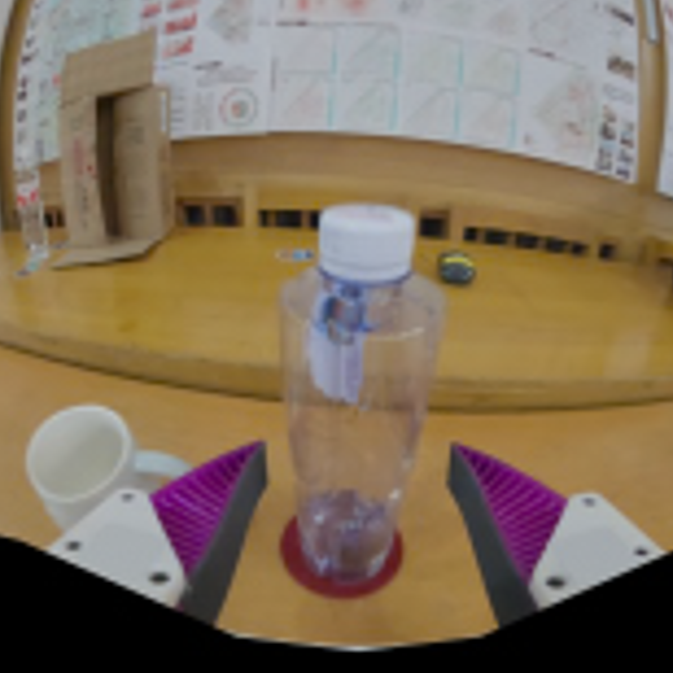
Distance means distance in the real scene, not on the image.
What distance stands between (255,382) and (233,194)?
0.543 metres

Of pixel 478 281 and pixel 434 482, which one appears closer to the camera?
pixel 434 482

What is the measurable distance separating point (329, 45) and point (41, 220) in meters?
0.701

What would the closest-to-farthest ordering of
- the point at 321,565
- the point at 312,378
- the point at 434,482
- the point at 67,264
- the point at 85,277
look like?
the point at 312,378 → the point at 321,565 → the point at 434,482 → the point at 85,277 → the point at 67,264

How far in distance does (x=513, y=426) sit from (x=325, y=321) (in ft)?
1.035

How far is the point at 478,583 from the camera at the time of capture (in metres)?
0.219

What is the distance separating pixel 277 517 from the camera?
0.274m

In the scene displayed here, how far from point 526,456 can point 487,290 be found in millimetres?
283

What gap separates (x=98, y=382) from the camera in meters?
0.386

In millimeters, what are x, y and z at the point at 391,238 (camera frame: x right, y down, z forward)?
(17, -31, 116)

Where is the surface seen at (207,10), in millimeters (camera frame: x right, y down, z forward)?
(-287, -666, 538)

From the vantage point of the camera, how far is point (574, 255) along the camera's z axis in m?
0.747

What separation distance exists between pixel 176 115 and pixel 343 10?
0.409 m

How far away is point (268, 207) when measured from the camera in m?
0.769

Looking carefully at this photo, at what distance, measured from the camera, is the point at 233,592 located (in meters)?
0.213

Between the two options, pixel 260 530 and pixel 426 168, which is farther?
pixel 426 168

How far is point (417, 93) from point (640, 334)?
583 mm

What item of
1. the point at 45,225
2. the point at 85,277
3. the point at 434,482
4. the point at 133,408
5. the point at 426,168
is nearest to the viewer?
the point at 434,482

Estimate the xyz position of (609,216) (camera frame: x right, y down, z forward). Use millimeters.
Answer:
(639, -270, 694)

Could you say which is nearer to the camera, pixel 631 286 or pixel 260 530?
pixel 260 530

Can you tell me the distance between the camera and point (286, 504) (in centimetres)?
28.5

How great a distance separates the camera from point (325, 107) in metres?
0.646

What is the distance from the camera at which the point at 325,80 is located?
618mm
